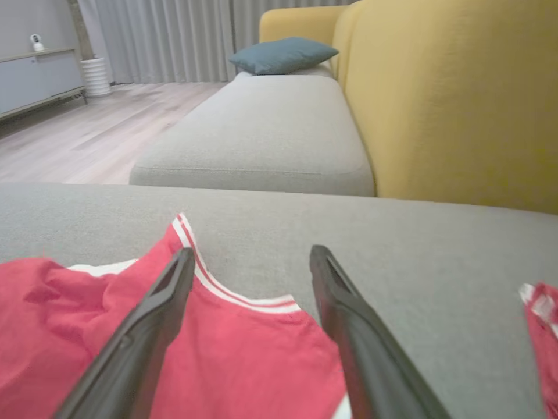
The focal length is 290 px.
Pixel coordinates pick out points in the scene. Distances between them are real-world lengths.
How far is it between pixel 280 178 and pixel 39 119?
2.846 m

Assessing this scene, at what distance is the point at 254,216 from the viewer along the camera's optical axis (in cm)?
37.5

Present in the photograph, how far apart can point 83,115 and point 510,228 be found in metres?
2.974

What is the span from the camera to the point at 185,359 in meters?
0.190

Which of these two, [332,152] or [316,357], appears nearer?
[316,357]

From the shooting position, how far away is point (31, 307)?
18.4cm

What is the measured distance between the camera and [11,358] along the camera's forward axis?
6.41 inches

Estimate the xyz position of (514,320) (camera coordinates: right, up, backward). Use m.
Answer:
(0.199, -0.094, -0.249)

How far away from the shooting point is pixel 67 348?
0.568 ft

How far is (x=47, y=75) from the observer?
7.561 feet

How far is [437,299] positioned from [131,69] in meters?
4.430

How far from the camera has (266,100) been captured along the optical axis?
3.297ft

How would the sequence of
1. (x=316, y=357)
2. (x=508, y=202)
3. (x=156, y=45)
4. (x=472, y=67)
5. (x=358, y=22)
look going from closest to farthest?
(x=316, y=357) → (x=472, y=67) → (x=508, y=202) → (x=358, y=22) → (x=156, y=45)

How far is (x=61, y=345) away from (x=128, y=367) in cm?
17.3

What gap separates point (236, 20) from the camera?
11.019ft

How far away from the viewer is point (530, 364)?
21.6 centimetres

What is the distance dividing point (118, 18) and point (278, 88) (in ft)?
11.266

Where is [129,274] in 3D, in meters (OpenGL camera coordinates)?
(-0.122, -0.053, -0.218)

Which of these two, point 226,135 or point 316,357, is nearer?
point 316,357

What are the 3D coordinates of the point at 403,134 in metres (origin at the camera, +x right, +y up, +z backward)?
(0.221, 0.134, -0.550)

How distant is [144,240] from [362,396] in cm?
31.5

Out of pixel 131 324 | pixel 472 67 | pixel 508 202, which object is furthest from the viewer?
pixel 508 202

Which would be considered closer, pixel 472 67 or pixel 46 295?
pixel 46 295
